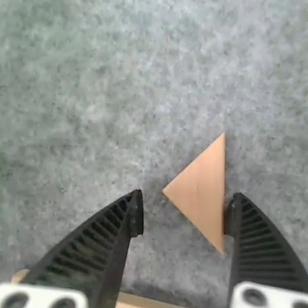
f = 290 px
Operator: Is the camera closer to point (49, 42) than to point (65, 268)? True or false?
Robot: False.
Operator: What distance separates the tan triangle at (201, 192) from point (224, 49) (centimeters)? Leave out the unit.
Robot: 6
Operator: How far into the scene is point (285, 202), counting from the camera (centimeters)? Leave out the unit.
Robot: 12
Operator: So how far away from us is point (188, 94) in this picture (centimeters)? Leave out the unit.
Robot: 13
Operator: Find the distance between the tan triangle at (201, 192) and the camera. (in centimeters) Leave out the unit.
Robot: 12
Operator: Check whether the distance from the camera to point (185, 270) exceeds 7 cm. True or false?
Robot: True.
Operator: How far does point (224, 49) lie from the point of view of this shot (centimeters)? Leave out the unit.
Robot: 13
